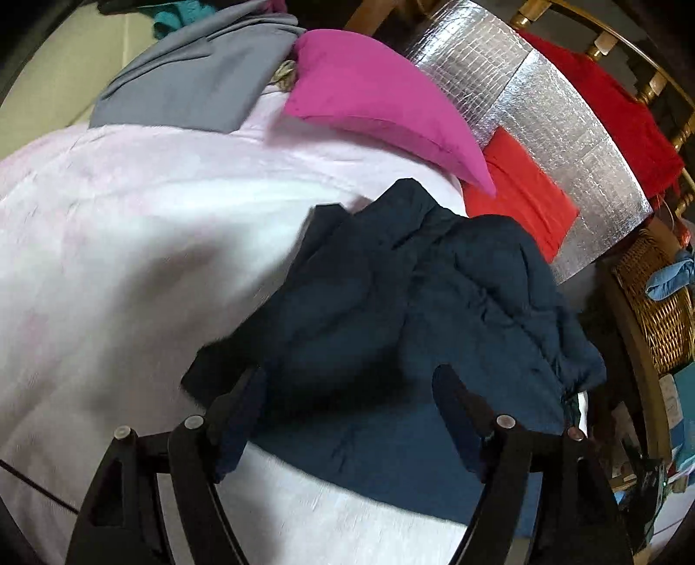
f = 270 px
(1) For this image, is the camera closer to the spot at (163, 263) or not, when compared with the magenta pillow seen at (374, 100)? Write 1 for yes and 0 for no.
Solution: 1
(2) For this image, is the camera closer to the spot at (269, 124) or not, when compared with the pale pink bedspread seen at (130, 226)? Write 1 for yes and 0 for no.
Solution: 0
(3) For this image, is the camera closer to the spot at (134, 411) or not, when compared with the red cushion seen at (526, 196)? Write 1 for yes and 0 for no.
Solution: 1
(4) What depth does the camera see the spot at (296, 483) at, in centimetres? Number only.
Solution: 13.9
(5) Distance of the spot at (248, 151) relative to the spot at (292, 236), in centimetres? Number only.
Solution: 15.7
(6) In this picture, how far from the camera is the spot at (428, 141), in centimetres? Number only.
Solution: 39.4
